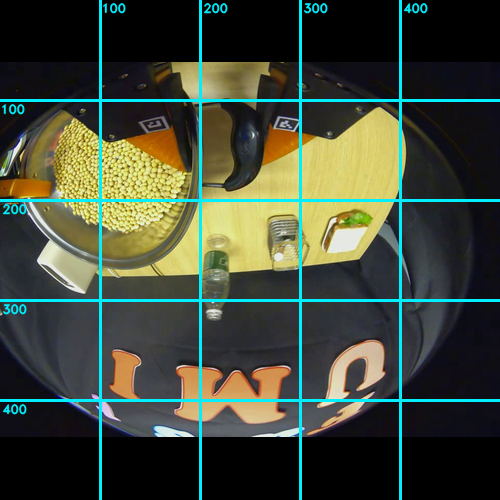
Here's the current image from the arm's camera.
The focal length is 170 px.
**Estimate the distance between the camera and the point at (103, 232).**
approximately 167 mm

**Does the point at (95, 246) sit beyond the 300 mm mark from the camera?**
nope

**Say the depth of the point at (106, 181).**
approximately 128 mm

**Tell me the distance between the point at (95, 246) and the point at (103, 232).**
approximately 28 mm

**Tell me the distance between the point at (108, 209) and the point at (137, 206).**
approximately 50 mm

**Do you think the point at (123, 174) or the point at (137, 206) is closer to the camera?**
the point at (123, 174)

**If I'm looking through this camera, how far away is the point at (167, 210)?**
approximately 169 mm

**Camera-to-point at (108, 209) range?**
approximately 154 mm

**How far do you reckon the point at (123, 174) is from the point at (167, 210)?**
approximately 76 mm

